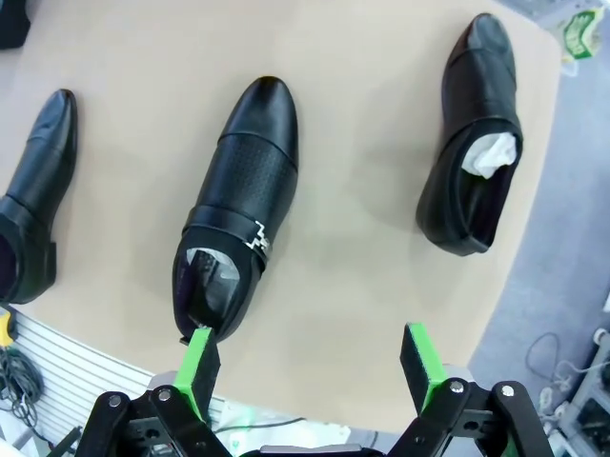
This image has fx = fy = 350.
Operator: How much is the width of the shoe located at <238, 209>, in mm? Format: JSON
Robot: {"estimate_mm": 83}
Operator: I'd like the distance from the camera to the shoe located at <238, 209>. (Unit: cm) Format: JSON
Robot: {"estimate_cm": 29.7}
